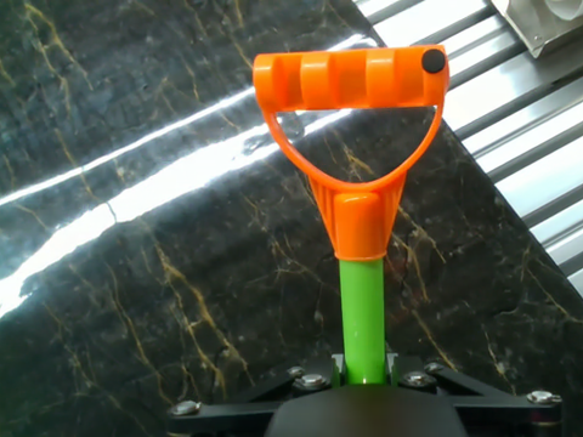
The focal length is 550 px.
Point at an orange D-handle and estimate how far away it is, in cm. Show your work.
Pixel: (372, 78)
Endpoints: (350, 49), (361, 260)
Apparent span = sqrt((361 - 350)^2 + (260 - 49)^2) = 211 px
True span ≈ 5.5 cm
Depth = focal length * true span / apparent span = 550 * 5.5 / 211 = 14.3 cm
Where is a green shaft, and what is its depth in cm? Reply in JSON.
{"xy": [363, 347], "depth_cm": 15.4}
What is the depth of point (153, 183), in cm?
39.4
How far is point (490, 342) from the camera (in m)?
0.353
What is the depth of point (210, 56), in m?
0.426
